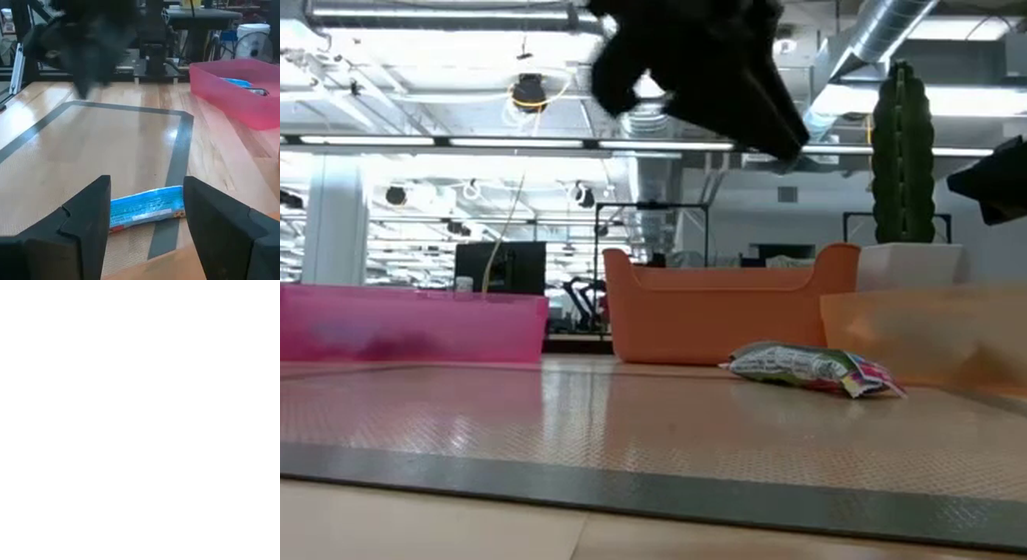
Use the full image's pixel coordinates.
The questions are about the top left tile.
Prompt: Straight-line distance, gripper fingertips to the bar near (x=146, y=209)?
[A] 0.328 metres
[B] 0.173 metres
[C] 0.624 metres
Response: [B]

